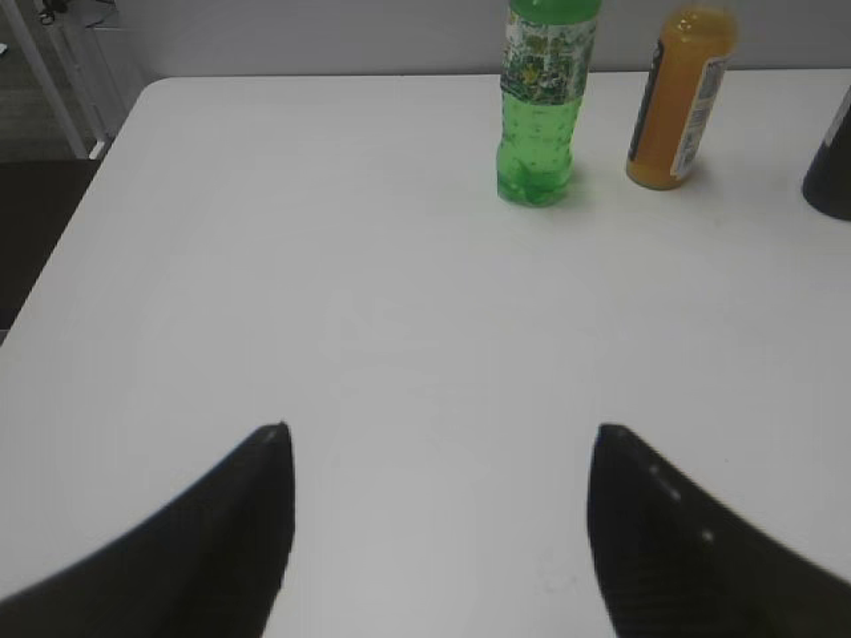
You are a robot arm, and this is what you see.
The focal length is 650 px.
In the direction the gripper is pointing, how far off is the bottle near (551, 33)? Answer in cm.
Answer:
approximately 37.7 centimetres
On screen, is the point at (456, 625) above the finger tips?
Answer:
no
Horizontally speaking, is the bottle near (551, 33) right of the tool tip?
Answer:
yes
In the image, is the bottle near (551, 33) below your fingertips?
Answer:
no
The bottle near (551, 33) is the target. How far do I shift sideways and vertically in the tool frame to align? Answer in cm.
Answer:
7.8 centimetres right / 8.6 centimetres up
